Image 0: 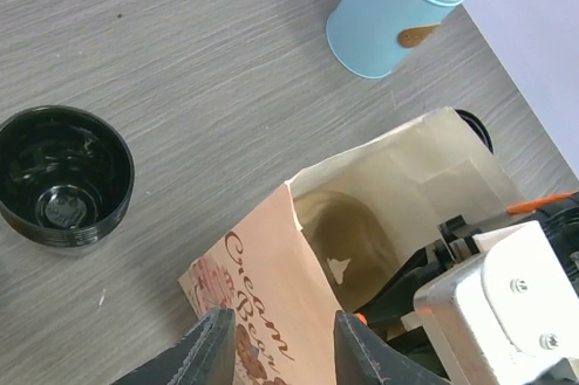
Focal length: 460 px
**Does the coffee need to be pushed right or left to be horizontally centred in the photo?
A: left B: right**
B

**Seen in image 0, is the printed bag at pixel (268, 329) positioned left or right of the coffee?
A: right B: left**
A

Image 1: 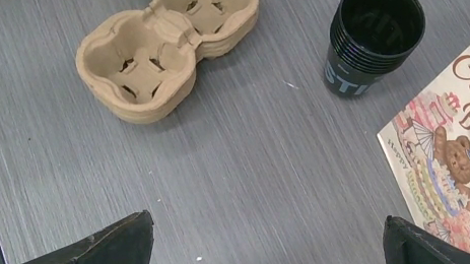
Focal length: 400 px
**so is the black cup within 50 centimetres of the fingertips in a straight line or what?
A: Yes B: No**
A

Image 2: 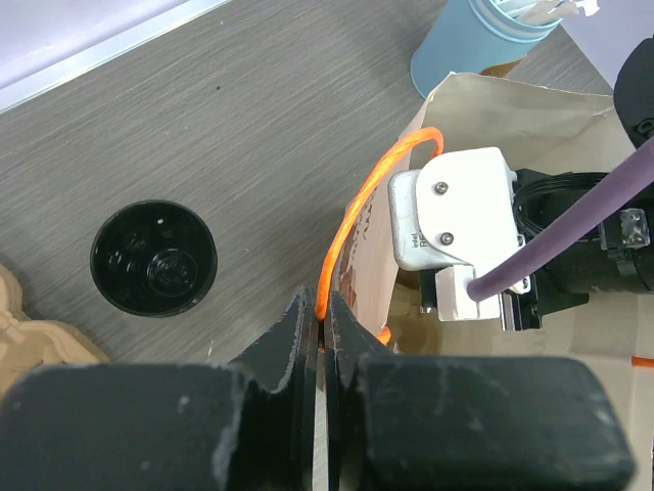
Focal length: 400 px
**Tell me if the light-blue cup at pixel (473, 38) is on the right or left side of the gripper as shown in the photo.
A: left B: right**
B

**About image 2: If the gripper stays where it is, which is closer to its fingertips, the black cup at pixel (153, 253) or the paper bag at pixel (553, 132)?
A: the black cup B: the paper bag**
B

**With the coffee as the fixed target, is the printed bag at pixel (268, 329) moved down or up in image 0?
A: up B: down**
A

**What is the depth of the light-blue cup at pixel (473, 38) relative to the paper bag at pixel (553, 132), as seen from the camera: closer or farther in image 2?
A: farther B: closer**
A

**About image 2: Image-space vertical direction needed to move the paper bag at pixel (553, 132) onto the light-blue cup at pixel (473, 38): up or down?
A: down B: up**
B

